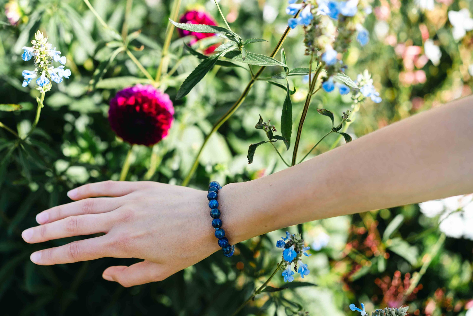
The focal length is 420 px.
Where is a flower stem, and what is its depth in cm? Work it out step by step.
Location: (234, 106)
Edges: (182, 184), (298, 12)
Size in the image = √((298 - 182)² + (184 - 12)²) = 207 px
Real size ≈ 20.7 cm
Depth = focal length · real size / size in the image = 420 · 20.7 / 207 = 42.0 cm
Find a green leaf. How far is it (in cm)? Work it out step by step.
Location: (287, 118)
Edges: (286, 148), (287, 83)
Size in the image = √((287 - 286)² + (148 - 83)²) = 65 px
Real size ≈ 5.7 cm
Depth = focal length · real size / size in the image = 420 · 5.7 / 65 = 36.8 cm
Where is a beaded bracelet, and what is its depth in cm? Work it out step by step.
Location: (217, 220)
Edges: (210, 183), (227, 256)
Size in the image = √((227 - 210)² + (256 - 183)²) = 75 px
Real size ≈ 6.5 cm
Depth = focal length · real size / size in the image = 420 · 6.5 / 75 = 36.4 cm
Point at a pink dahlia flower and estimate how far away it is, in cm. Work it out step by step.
Location: (141, 115)
Edges: (108, 111), (173, 118)
Size in the image = √((173 - 108)² + (118 - 111)²) = 65 px
Real size ≈ 7.1 cm
Depth = focal length · real size / size in the image = 420 · 7.1 / 65 = 45.9 cm
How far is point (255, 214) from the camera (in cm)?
36.0
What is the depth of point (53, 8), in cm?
54.3
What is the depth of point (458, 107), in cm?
30.4
